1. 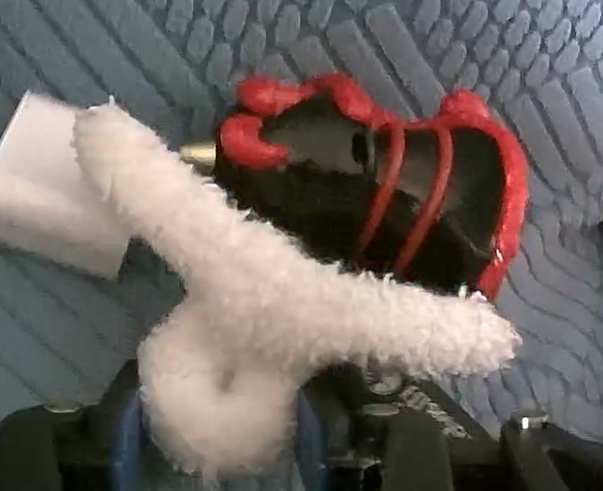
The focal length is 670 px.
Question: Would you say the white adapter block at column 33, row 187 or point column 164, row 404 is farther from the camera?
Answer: Probably the white adapter block at column 33, row 187.

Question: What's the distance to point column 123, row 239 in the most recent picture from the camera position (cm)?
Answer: Looks like 17.1 cm.

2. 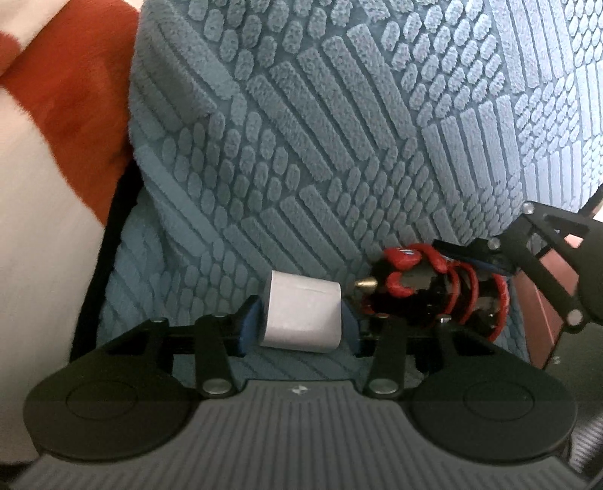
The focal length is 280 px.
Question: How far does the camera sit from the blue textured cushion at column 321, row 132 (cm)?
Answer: The depth is 12.2 cm.

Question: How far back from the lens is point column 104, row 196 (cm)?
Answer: It's 10.8 cm away.

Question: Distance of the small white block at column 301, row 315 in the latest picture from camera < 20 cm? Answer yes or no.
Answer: yes

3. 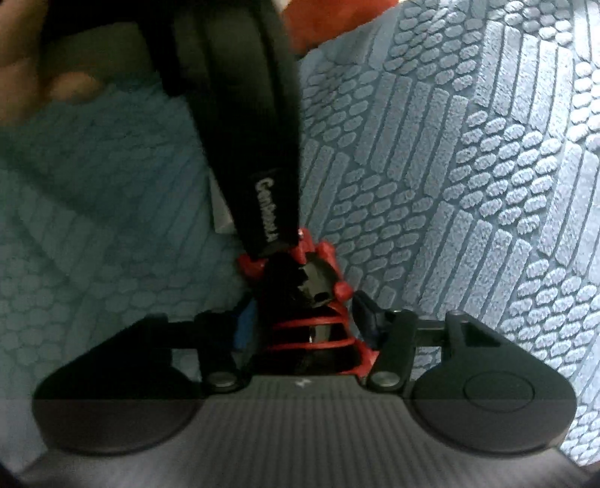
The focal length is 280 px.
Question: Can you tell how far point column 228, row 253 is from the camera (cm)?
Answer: The depth is 16.7 cm.

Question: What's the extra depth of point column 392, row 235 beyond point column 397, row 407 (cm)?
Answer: It's 11.7 cm deeper.

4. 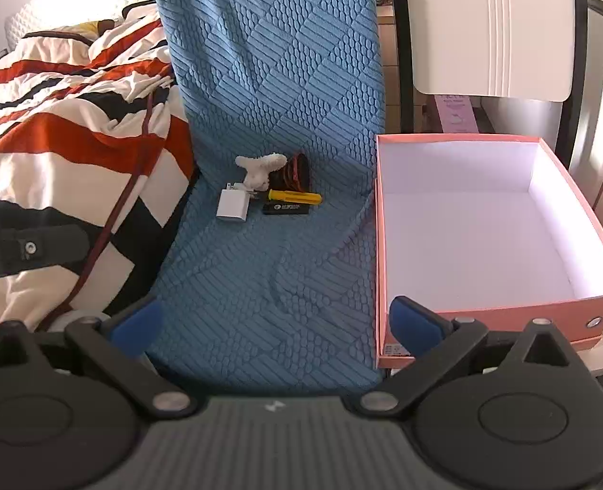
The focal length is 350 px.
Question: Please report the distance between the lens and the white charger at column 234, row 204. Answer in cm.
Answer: 61.1 cm, roughly.

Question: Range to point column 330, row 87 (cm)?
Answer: 52.1 cm, roughly.

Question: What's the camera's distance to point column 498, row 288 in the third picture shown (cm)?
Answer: Roughly 12.4 cm.

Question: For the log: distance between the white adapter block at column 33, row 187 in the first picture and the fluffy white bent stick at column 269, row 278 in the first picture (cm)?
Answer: 7.4 cm or so.

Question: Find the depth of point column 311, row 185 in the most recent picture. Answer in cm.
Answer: Maybe 64.0 cm.

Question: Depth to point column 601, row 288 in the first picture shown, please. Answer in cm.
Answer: 26.9 cm or so.

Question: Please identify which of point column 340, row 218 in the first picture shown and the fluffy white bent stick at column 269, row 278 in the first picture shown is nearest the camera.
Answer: Closer: the fluffy white bent stick at column 269, row 278 in the first picture shown

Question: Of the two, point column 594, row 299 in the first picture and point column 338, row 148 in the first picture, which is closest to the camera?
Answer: Point column 338, row 148 in the first picture is closer.

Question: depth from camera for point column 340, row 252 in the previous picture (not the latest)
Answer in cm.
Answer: Point column 340, row 252 in the previous picture (not the latest) sits about 18.3 cm away.

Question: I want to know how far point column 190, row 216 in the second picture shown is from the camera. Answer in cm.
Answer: It's 13.3 cm away.

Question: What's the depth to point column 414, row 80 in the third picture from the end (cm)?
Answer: It's about 10.6 cm away.

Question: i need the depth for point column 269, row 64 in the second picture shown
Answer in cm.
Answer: About 9.6 cm.

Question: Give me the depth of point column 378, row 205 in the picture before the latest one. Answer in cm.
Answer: 16.6 cm, roughly.

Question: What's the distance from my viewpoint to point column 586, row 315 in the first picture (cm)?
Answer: 25.9 cm or so.

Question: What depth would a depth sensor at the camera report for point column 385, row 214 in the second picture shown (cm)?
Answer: It's 16.5 cm away.

